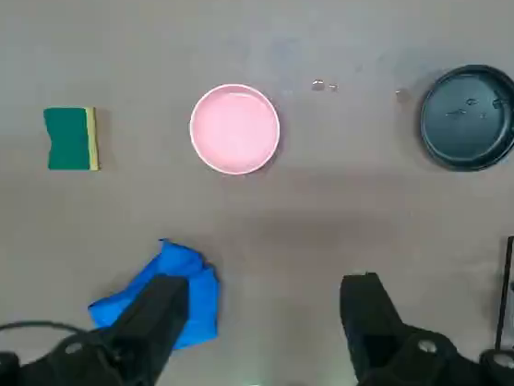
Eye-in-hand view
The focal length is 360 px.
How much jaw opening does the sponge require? The width of the sponge is 7 cm.
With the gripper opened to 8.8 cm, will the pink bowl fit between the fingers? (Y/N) N
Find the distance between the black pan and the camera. The depth of the black pan is 57 cm.
